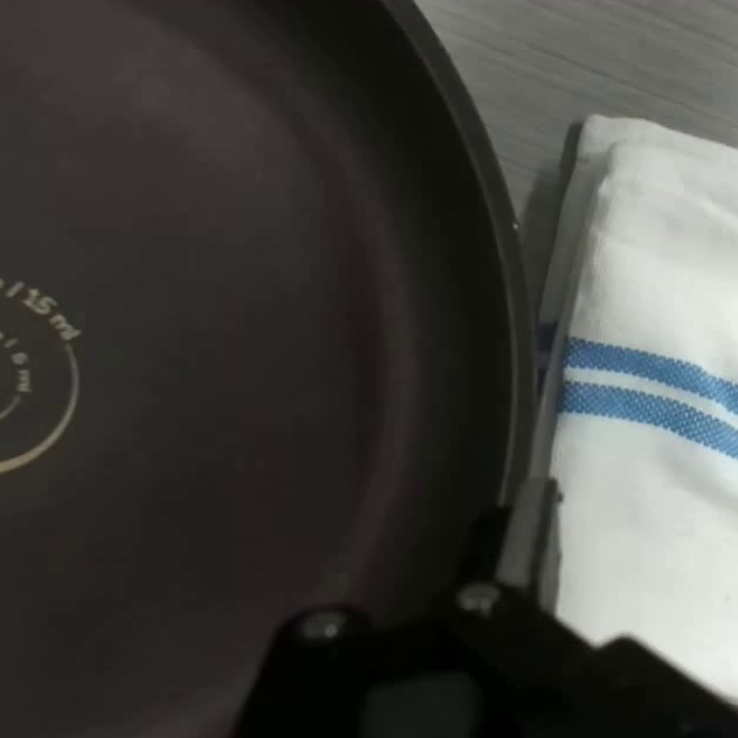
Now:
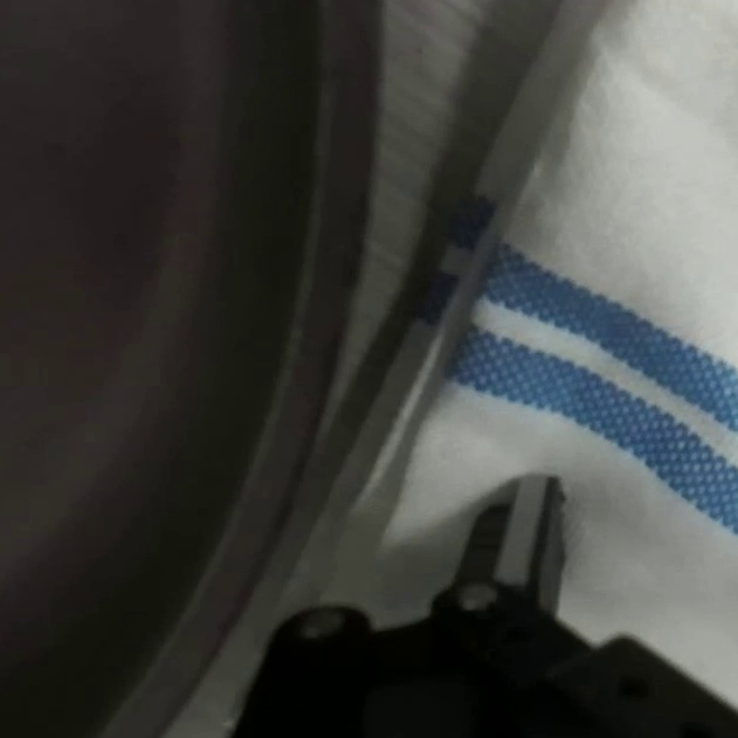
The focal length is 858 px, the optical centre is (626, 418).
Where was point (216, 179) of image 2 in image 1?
[402, 357]
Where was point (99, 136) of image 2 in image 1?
[337, 351]
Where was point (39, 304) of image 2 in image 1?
[318, 450]
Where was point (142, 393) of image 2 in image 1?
[383, 483]
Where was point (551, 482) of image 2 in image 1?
on the gripper
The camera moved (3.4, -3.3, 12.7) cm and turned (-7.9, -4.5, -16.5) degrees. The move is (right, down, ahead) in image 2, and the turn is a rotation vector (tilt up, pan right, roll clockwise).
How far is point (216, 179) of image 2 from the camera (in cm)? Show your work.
In image 1: (402, 357)
Lens distortion: small
Without the rotation = (402, 357) rotated by (7.9, 4.5, 16.5) degrees = (511, 187)
Disparity in x = 511 - 216 = 295 px
Pixels from centre = 511 - 626 = -115 px
Depth = (focal length * move right - pixels from centre * move ahead) / disparity = (858 * 3.4 - (-115) * 12.7) / 295 = (2917.2 - (-1460.5)) / 295 = 4377.7 / 295 = 14.8 cm
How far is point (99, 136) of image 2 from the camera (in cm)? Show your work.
In image 1: (337, 351)
Lens distortion: small
Without the rotation = (337, 351) rotated by (7.9, 4.5, 16.5) degrees = (451, 163)
Disparity in x = 451 - 99 = 352 px
Pixels from centre = 451 - 626 = -175 px
Depth = (focal length * move right - pixels from centre * move ahead) / disparity = (858 * 3.4 - (-175) * 12.7) / 352 = (2917.2 - (-2222.5)) / 352 = 5139.7 / 352 = 14.6 cm
